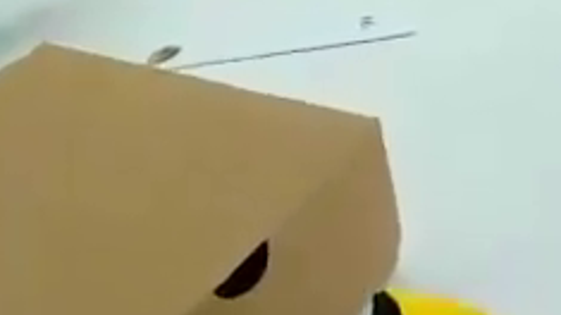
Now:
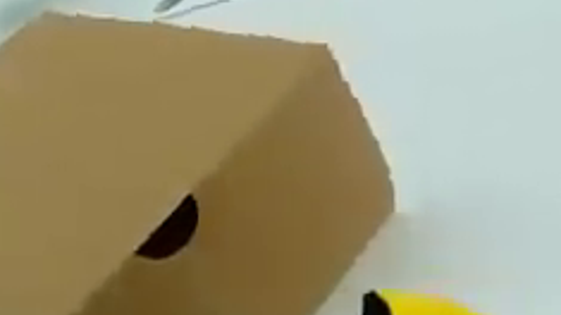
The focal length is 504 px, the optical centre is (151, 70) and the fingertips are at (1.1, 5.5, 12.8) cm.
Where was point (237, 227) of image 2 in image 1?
[286, 274]
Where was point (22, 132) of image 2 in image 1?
[45, 163]
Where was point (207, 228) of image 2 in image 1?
[270, 272]
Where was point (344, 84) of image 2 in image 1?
[387, 154]
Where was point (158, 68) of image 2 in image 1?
[193, 120]
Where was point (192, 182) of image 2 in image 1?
[262, 232]
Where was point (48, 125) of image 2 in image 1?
[79, 160]
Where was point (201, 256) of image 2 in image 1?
[261, 297]
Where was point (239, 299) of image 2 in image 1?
out of view
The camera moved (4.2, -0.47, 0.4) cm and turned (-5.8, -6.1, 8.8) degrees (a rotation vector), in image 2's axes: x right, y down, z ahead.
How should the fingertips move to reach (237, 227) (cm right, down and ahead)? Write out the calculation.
Match in image 1: (286, 274)
Lens distortion: too large to triangulate
Depth by eye ~ 14.0 cm
Right of the camera ~ 2.5 cm
Down from the camera ~ 4.6 cm
From the fingertips = (right, down, depth) - fingertips = (2.5, 4.6, 14.0) - (1.1, 5.5, 12.8) = (1.4, -0.9, 1.2) cm
Is that point where the fingertips would close? maybe
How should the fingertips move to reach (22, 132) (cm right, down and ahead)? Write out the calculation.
Match in image 1: (45, 163)
Lens distortion: small
Without the rotation = (45, 163) rotated by (5.8, 6.1, -8.8) degrees = (112, 121)
Disparity in x = 112 - 22 = 90 px
Pixels from centre = 112 - 151 = -39 px
Depth = (focal length * move right - pixels from centre * move ahead) / disparity = (504 * 4.2 - (-39) * 0.4) / 90 = (2116.8 - (-15.6)) / 90 = 2132.4 / 90 = 23.7 cm
Right of the camera ~ -6.3 cm
Down from the camera ~ 3.0 cm
From the fingertips = (right, down, depth) - fingertips = (-6.3, 3.0, 23.7) - (1.1, 5.5, 12.8) = (-7.4, -2.5, 10.9) cm
Is that point where the fingertips would close? no
